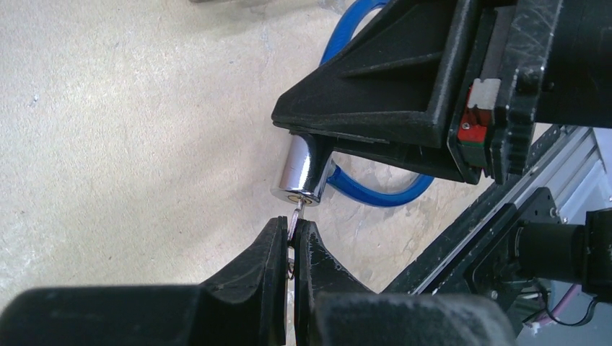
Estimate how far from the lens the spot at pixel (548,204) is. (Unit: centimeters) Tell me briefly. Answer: 40.8 cm from the camera.
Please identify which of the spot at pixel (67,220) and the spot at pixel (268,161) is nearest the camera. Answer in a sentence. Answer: The closer one is the spot at pixel (67,220).
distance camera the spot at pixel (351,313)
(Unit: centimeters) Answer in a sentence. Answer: The camera is 3.2 cm from the spot at pixel (351,313).
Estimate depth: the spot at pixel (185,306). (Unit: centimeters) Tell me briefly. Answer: Roughly 3.2 cm.
